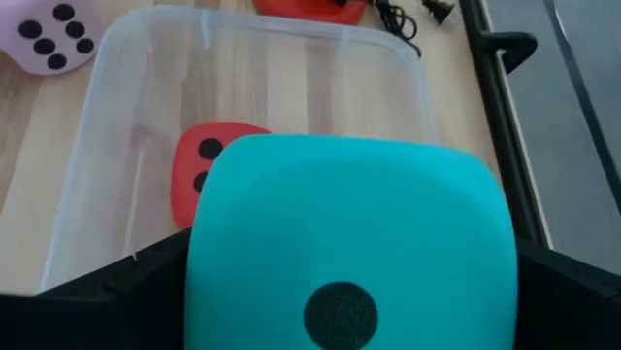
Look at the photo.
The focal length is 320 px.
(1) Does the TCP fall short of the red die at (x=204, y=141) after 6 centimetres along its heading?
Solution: Yes
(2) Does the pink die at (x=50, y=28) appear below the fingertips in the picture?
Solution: No.
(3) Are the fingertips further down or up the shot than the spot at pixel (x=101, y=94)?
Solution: The fingertips are further down in the shot.
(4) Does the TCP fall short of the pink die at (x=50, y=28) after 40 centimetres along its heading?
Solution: No
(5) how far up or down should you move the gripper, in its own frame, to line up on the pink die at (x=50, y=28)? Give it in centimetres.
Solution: The up/down move of the end effector in its own frame that lines it up with the pink die at (x=50, y=28) is 7.9 centimetres up.
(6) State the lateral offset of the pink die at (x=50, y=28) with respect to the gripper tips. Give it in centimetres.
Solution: About 23.3 centimetres to the left.
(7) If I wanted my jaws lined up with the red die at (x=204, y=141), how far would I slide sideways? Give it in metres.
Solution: For the red die at (x=204, y=141): 0.087 metres to the left.
